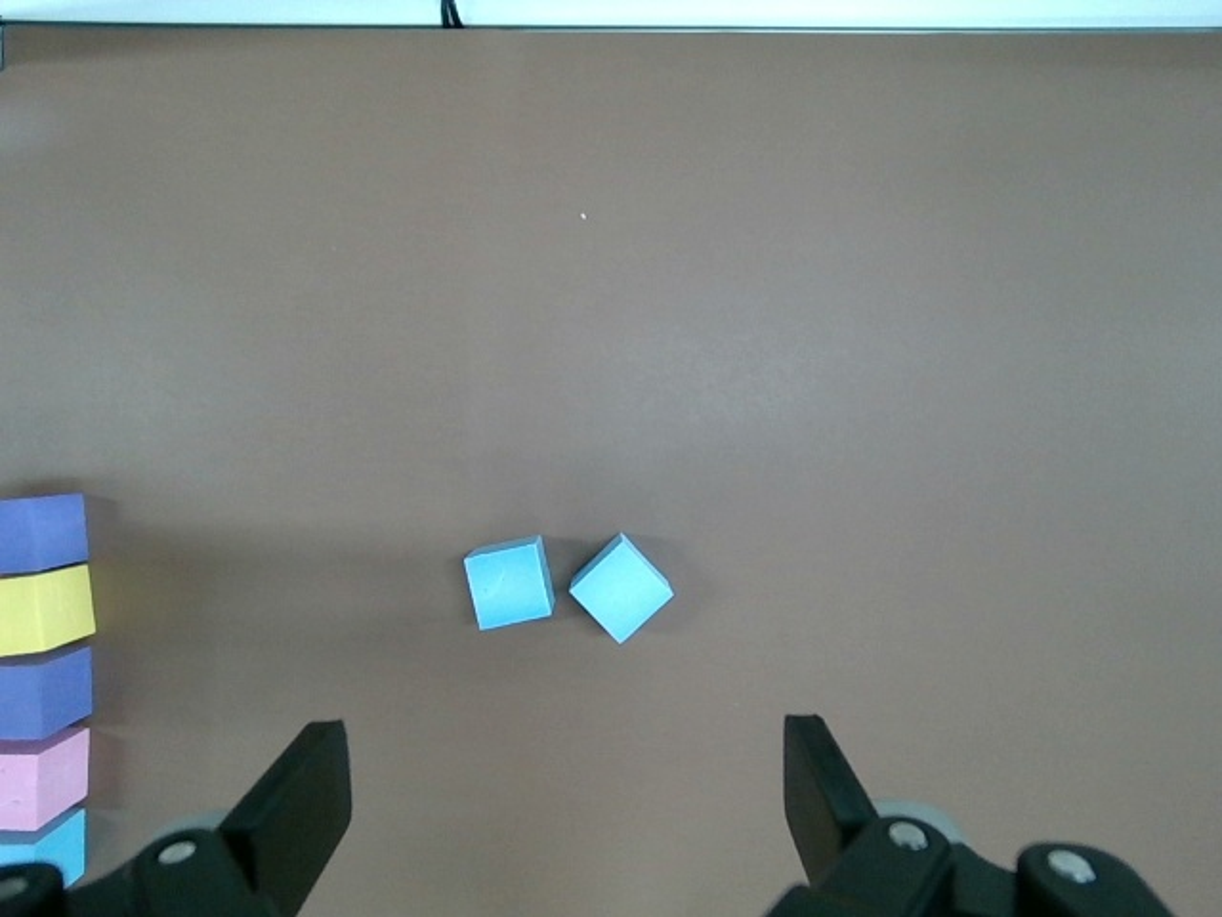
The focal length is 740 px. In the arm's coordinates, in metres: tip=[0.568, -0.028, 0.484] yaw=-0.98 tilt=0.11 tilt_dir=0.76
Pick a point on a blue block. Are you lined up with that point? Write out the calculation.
Blue block: pixel (617, 587)
Spot straight below the gripper: (608, 523)
Offset right in the image: about 0.008 m
Offset up in the image: about -0.049 m
Image right, in the arm's axes = (cos(yaw), sin(yaw)) = (cos(-0.98), sin(-0.98)) = (0.557, -0.830)
Image up, in the arm's axes = (-sin(yaw), cos(yaw)) = (0.830, 0.557)
Move = offset right * image right + offset up * image up = 0.008 * (0.557, -0.830) + (-0.049) * (0.830, 0.557) = (-0.036, -0.034) m
New position = tip + move = (0.568, -0.028) + (-0.036, -0.034) = (0.532, -0.062) m
Length of the move = sqrt((-0.036)^2 + (-0.034)^2) = 0.050 m
Lined up (within 0.02 m)? 0.050 >= 0.02, so no
